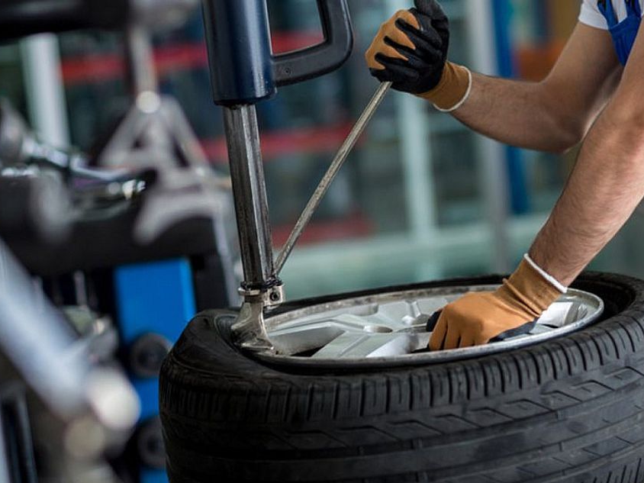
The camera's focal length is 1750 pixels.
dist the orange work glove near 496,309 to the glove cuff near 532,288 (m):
0.07
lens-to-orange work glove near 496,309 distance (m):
2.26
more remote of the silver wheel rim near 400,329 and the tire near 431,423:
silver wheel rim
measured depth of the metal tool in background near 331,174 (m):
2.34
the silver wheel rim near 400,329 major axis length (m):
0.48
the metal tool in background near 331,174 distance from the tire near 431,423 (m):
0.47
